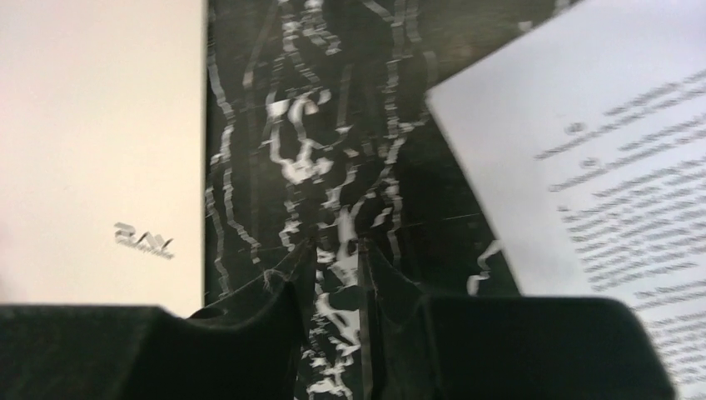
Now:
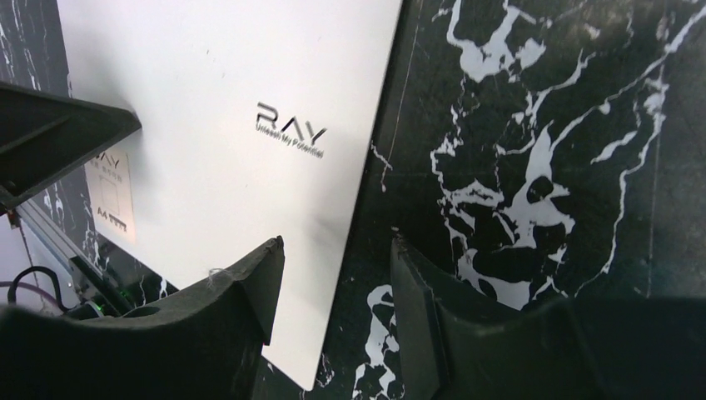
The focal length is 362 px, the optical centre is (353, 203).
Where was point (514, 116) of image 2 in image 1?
[323, 204]
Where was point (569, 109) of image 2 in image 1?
[352, 197]
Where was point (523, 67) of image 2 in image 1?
[320, 174]
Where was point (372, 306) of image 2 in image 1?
hidden
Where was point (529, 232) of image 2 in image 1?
[352, 276]
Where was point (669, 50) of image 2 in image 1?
[388, 162]
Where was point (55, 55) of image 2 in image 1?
out of view
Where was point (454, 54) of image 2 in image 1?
[278, 168]
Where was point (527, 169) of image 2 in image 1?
[339, 236]
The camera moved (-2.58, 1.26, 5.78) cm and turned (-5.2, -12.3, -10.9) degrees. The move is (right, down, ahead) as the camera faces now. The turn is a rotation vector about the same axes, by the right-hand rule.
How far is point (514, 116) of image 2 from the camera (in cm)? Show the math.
Match in image 1: (323, 204)
Lens distortion: small
Without the rotation = (323, 204) rotated by (5.2, 12.3, 10.9) degrees = (404, 173)
Parallax in x = 404 − 514 = -110 px
Pixels from centre = 404 − 353 = 51 px
Depth = (focal length × move right − pixels from centre × move ahead) / parallax = (362 × (-2.58) − 51 × 5.78) / (-110) = (-933.96 − 294.78) / (-110) = -1228.74 / (-110) = 11.2 cm
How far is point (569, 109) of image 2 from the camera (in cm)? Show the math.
Match in image 1: (352, 197)
Lens distortion: small
Without the rotation = (352, 197) rotated by (5.2, 12.3, 10.9) degrees = (435, 171)
Parallax in x = 435 − 569 = -134 px
Pixels from centre = 435 − 353 = 82 px
Depth = (focal length × move right − pixels from centre × move ahead) / parallax = (362 × (-2.58) − 82 × 5.78) / (-134) = (-933.96 − 473.96) / (-134) = -1407.92 / (-134) = 10.5 cm
